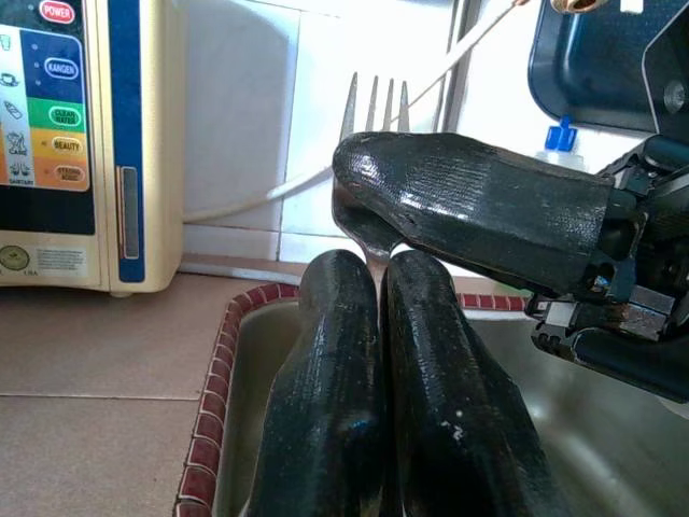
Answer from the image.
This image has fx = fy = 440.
(1) Guess how far pixel (480, 197) is from the lens.
Solution: 10.2 centimeters
(2) Depth check: is pixel (294, 61) in front of pixel (65, 191) from the camera's point of view? Yes or no?
Solution: no
(3) What's the difference between how far pixel (301, 221) is and how far pixel (58, 128) is from the camera?
Solution: 22.4 centimeters
(4) Measure how far pixel (497, 252) and pixel (58, 128) are from each other.
Solution: 30.9 centimeters
(5) Give the depth of pixel (424, 144) relative to the camera.
Solution: 11.1 centimeters
(6) How much distance separates the camera from pixel (497, 252)?
Solution: 10.2 centimeters
(7) What's the spatial distance between pixel (65, 191) and pixel (480, 197)?
Solution: 30.6 centimeters
